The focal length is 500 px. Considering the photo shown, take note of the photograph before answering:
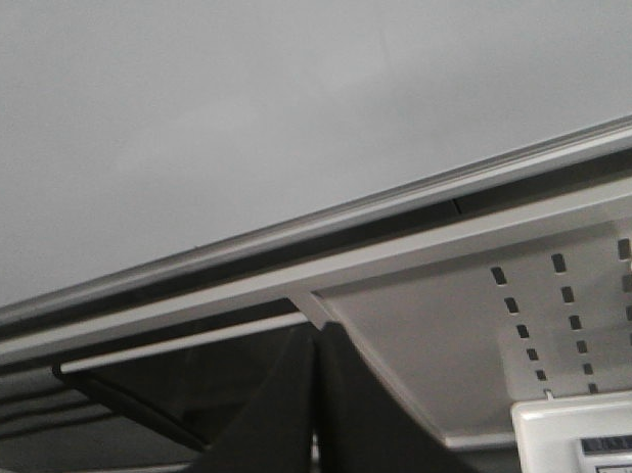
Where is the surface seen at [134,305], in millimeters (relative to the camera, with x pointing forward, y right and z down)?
(431, -155, 59)

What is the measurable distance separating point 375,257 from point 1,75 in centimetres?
24.2

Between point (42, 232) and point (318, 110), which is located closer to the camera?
point (318, 110)

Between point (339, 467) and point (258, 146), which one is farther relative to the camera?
point (258, 146)

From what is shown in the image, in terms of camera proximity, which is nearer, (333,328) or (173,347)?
(333,328)

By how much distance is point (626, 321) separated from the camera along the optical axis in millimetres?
404

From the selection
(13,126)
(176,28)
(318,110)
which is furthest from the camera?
(13,126)

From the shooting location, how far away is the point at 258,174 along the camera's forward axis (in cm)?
30.2

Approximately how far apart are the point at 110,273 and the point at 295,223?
0.518 ft

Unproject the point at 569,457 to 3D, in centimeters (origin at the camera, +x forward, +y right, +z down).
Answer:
(51.2, 25.5, 22.3)

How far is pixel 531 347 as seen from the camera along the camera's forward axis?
447mm

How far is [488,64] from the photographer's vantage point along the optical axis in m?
0.243

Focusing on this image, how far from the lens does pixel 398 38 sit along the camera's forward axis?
0.237 metres

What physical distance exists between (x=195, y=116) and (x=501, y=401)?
17.51 inches

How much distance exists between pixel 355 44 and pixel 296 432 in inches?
8.18

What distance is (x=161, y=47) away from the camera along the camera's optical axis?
24.9 centimetres

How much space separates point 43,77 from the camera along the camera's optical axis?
0.265m

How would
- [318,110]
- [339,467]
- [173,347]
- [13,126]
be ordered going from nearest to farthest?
[339,467] < [318,110] < [13,126] < [173,347]

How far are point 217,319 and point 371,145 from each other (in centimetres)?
22.9

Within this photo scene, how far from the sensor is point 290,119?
0.272 m

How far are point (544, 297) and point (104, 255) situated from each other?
13.07 inches

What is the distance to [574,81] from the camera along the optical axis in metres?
0.246

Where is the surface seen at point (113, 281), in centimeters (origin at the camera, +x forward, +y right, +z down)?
(39.2, -15.7, 3.5)
